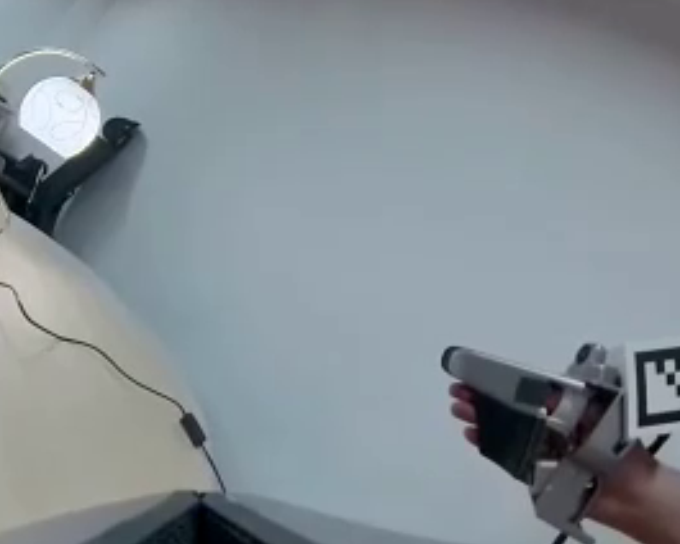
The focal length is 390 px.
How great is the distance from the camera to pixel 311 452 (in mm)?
971

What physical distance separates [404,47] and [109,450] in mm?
1527

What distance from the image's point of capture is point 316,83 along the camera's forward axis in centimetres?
146.0

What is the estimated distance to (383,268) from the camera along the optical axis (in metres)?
1.114

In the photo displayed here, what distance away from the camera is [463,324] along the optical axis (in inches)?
39.26

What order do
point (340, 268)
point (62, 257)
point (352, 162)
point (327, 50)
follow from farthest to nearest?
point (327, 50) > point (352, 162) > point (340, 268) > point (62, 257)

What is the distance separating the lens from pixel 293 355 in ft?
3.578

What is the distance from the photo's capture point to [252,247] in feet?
4.178

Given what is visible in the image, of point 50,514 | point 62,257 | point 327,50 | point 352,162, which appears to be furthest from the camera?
point 327,50

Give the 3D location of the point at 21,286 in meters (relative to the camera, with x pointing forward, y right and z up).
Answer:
(0.539, -0.562, -0.015)

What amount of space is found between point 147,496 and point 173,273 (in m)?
1.068

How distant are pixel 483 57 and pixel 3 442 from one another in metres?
1.552

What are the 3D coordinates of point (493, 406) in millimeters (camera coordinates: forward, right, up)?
(337, 136, -110)

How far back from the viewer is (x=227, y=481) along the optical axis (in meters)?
0.993

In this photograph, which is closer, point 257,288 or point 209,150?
point 257,288

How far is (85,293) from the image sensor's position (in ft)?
2.414

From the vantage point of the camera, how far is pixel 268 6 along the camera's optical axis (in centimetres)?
178.1

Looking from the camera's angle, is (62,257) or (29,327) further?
(62,257)

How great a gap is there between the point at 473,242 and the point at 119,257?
1.339 m

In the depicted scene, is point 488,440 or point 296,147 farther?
point 296,147

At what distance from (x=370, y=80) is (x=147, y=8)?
217.9 centimetres

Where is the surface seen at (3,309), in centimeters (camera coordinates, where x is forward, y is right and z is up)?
(44.1, -50.5, -5.0)

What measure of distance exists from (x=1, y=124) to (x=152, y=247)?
2.380 metres
